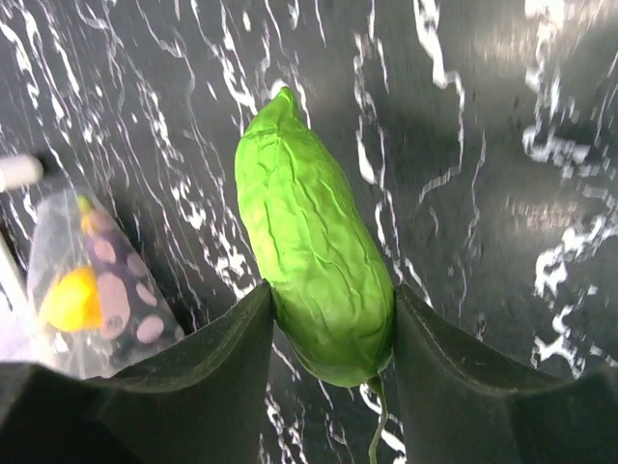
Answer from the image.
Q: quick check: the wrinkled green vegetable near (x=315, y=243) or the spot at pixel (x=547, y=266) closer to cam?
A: wrinkled green vegetable near (x=315, y=243)
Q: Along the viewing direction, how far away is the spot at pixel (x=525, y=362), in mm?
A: 252
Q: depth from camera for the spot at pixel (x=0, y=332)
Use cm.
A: 78.7
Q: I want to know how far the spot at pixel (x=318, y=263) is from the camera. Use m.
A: 0.132
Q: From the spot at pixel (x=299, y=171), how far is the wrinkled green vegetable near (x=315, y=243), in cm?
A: 3.1
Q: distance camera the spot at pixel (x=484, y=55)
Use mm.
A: 206
